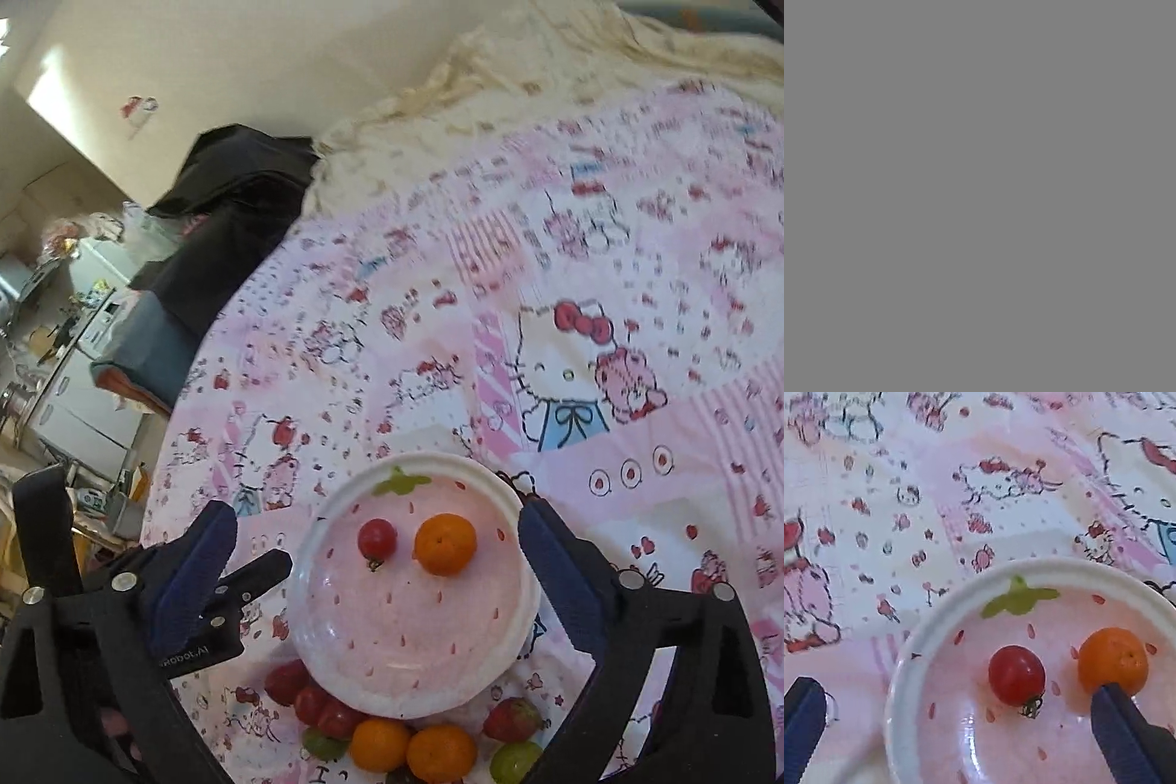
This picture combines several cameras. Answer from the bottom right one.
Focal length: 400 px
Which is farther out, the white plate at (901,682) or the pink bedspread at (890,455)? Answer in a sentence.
Measured from the camera, the farther of the white plate at (901,682) and the pink bedspread at (890,455) is the pink bedspread.
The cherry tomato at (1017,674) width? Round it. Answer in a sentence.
The real width of the cherry tomato at (1017,674) is roughly 3cm.
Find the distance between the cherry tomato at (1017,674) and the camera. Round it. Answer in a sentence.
Looking through the camera, the cherry tomato at (1017,674) is about 20cm away.
